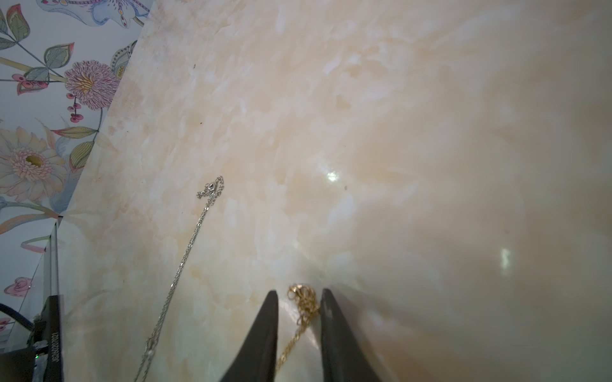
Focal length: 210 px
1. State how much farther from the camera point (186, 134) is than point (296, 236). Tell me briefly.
Close to 3.9 inches.
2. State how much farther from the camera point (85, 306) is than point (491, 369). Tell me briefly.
Close to 7.8 inches.
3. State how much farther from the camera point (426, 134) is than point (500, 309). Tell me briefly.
Close to 0.9 inches.
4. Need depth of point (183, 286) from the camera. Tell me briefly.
It's 6.4 inches away.
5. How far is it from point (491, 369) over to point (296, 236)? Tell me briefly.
Roughly 3.2 inches.
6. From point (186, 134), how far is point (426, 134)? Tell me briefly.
I get 8.2 inches.
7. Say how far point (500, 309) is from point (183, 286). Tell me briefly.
They're about 7.2 inches apart.
